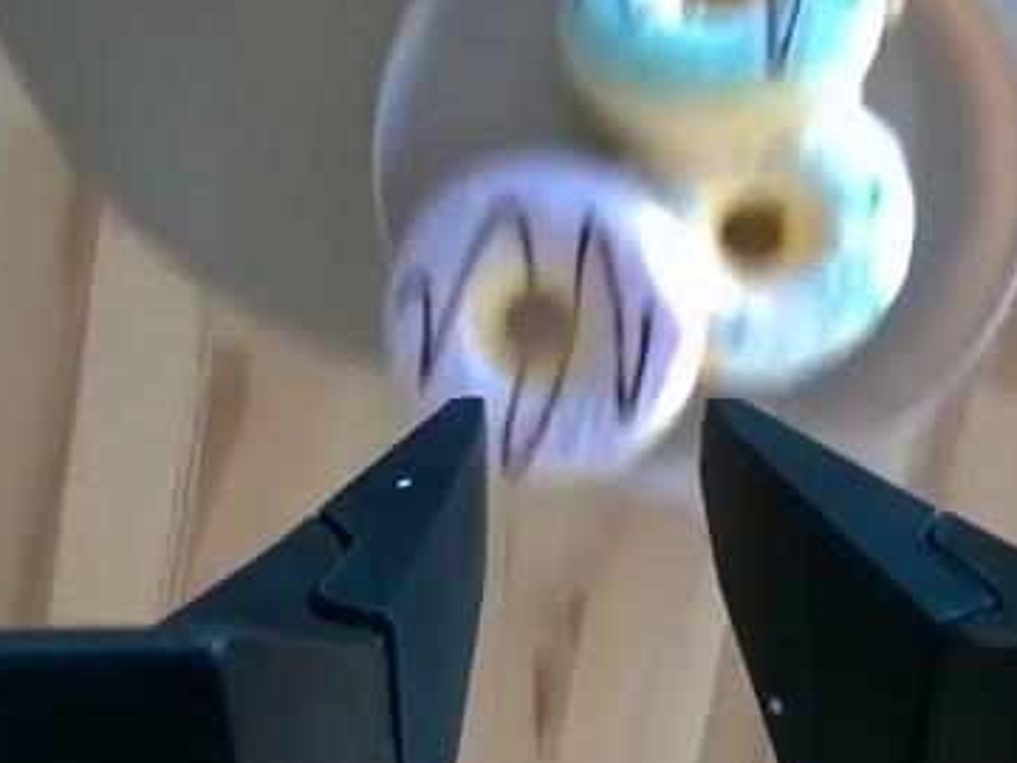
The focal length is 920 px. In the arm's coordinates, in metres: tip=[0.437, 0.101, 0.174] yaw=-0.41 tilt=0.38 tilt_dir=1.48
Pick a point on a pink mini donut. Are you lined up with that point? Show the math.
Pink mini donut: at (552, 272)
Going straight down, the gripper lands at: (620, 357)
Error right in the picture ≈ -0.018 m
Error up in the picture ≈ 0.021 m
Picture right, in the arm's axes = (cos(yaw), sin(yaw)) = (cos(-0.41), sin(-0.41)) = (0.917, -0.399)
Picture up, in the arm's axes = (-sin(yaw), cos(yaw)) = (0.399, 0.917)
Move = error right × picture right + error up × picture up = -0.018 × (0.917, -0.399) + 0.021 × (0.399, 0.917) = (-0.008, 0.026) m
Target = tip + move = (0.437, 0.101) + (-0.008, 0.026) = (0.429, 0.127) m
Length of the move = √((-0.008)² + 0.026²) = 0.027 m
Lined up (within 0.02 m)? 0.027 ≥ 0.02, so no
